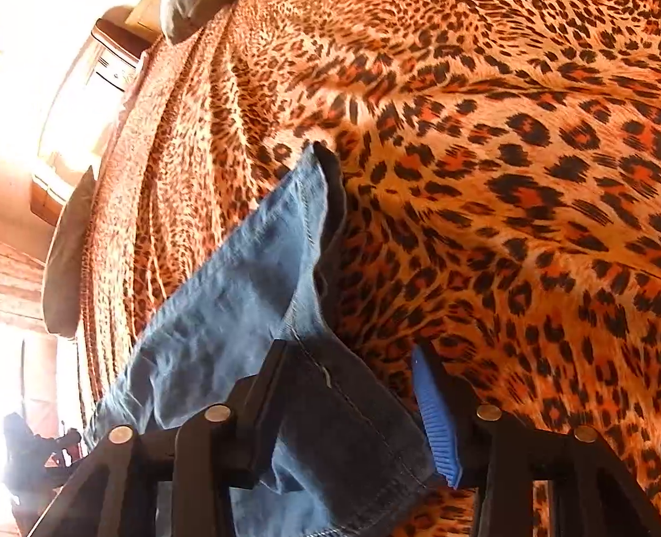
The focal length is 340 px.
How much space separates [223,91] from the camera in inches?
12.94

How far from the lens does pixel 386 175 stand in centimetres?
17.1

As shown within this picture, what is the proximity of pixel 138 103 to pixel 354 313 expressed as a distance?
2.923 ft

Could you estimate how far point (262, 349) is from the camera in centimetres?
19.1

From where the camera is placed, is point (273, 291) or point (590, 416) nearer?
point (590, 416)

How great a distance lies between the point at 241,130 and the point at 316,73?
83 mm

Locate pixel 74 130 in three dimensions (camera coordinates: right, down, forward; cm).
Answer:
(-136.1, -70.6, 130.1)

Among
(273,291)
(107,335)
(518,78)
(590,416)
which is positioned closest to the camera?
(590,416)

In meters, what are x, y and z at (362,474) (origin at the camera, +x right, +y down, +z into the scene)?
(0.011, 0.077, 0.110)

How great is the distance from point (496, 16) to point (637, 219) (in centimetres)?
14.8

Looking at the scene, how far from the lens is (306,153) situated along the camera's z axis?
0.595 feet

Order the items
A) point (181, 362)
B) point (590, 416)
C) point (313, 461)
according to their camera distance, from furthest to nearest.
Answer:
point (181, 362) > point (313, 461) > point (590, 416)

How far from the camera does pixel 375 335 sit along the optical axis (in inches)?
5.86

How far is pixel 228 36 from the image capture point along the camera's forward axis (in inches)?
16.20

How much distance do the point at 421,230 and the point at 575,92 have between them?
9.9cm

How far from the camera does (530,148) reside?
0.12 m

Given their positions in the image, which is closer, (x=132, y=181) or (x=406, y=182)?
(x=406, y=182)

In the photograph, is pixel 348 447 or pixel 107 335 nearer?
pixel 348 447

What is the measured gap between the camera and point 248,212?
0.789 ft

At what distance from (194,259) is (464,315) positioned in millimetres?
232

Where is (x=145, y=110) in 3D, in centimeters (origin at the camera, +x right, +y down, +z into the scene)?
(-41.9, -34.8, 61.9)

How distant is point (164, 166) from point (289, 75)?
0.22 meters

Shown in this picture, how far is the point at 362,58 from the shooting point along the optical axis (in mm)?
202
